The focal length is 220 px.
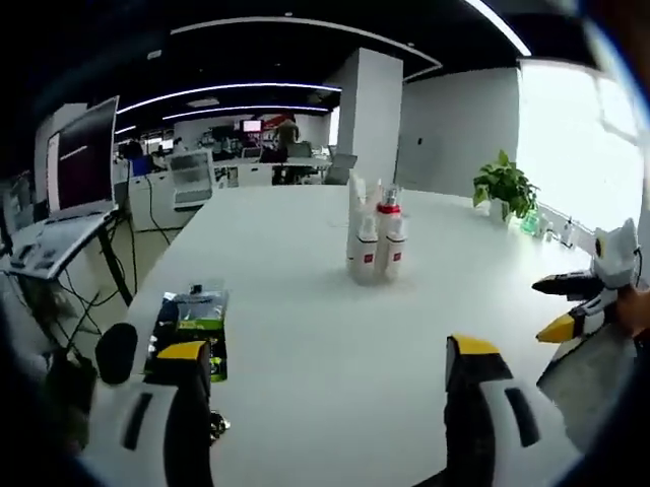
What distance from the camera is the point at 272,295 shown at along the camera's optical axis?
0.312m

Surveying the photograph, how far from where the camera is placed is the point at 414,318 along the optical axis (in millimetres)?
284

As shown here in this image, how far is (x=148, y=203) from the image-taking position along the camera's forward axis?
178.5 centimetres

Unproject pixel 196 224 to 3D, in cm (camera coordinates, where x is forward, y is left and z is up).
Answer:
(54.2, 38.7, 5.5)

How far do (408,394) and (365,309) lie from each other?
0.143 metres

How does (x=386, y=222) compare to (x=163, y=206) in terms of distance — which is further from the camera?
(x=163, y=206)

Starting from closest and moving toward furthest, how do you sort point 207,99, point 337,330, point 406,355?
point 406,355, point 337,330, point 207,99

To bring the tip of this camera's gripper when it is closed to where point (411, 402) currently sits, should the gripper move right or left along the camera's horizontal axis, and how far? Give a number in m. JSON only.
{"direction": "right", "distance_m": 0.090}

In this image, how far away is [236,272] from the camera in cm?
35.7

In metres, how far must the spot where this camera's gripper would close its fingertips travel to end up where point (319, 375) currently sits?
0.119

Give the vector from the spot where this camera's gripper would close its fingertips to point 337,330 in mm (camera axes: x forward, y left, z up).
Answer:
(137, -14, -62)

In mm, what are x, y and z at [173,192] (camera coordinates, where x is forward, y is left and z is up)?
(1525, 1404, 462)

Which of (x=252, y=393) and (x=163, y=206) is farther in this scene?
(x=163, y=206)

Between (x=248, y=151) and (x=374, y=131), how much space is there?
244.1 centimetres

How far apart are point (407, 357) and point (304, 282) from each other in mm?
203

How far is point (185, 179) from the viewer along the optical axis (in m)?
1.541

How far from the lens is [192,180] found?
61.44 inches

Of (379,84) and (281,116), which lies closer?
(379,84)

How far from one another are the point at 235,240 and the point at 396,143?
2.921 metres

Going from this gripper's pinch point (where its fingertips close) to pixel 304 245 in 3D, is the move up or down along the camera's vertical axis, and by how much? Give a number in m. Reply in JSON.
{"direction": "up", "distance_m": 0.047}

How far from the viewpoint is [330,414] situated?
157 millimetres

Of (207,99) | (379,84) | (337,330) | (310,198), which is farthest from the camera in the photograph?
(207,99)

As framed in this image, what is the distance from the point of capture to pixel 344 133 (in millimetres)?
2797

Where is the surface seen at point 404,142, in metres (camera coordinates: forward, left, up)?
(3.351, -1.358, 1.799)

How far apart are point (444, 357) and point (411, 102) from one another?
4.124 m

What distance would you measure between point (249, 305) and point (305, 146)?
4.025 metres

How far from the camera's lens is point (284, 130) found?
12.956 feet
